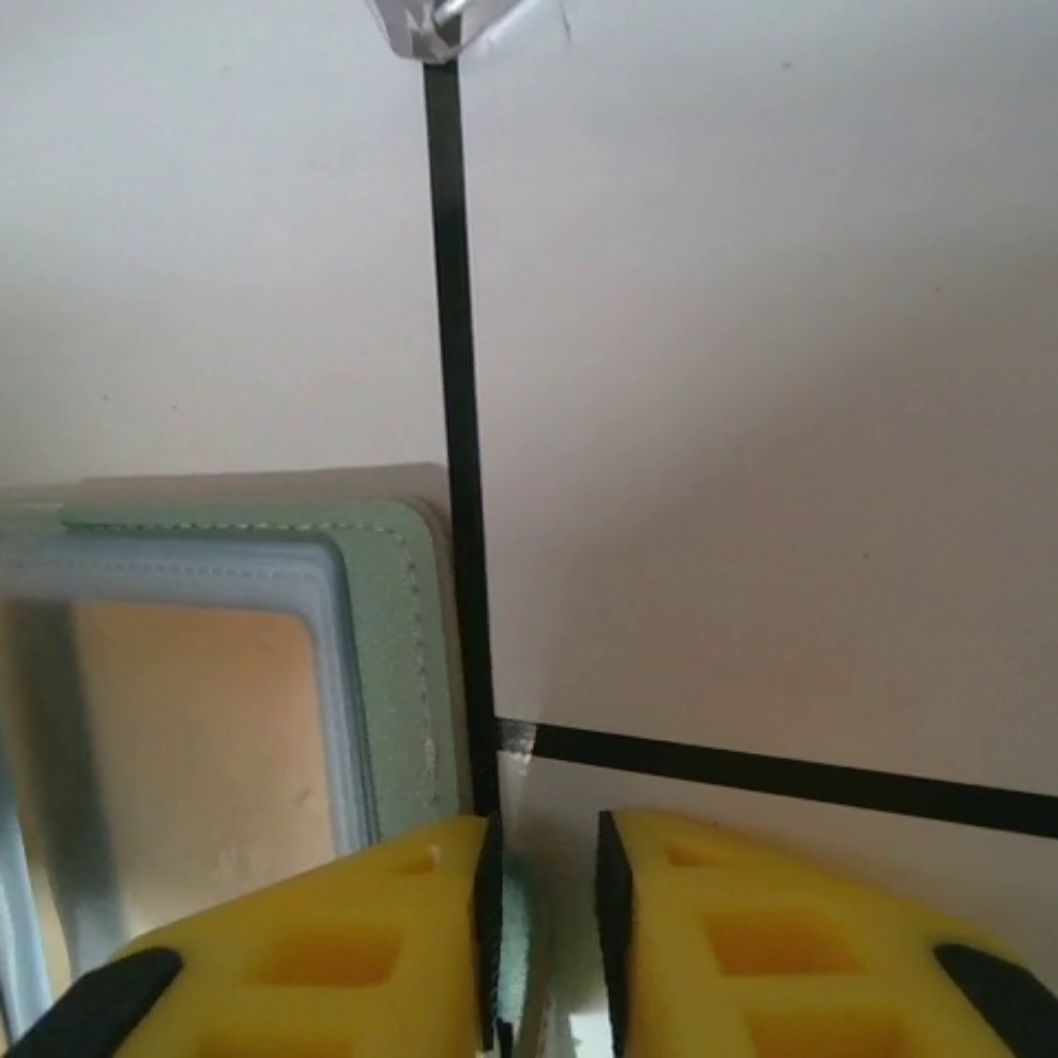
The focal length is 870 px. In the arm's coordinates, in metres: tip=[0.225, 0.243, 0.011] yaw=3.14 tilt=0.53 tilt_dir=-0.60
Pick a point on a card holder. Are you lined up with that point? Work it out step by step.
Card holder: pixel (393, 664)
Going straight down, the gripper lands at: (566, 845)
Error right in the picture: about -0.019 m
Error up in the picture: about 0.020 m
Picture right, in the arm's axes = (cos(yaw), sin(yaw)) = (cos(3.14), sin(3.14)) = (-1.000, 0.002)
Picture up, in the arm's axes = (-sin(yaw), cos(yaw)) = (-0.002, -1.000)
Move = error right * picture right + error up * picture up = -0.019 * (-1.000, 0.002) + 0.020 * (-0.002, -1.000) = (0.019, -0.020) m
Target = tip + move = (0.225, 0.243) + (0.019, -0.020) = (0.244, 0.223) m
Distance to move = sqrt(0.019^2 + (-0.020)^2) = 0.028 m
Lined up (within 0.02 m)? 0.028 >= 0.02, so no
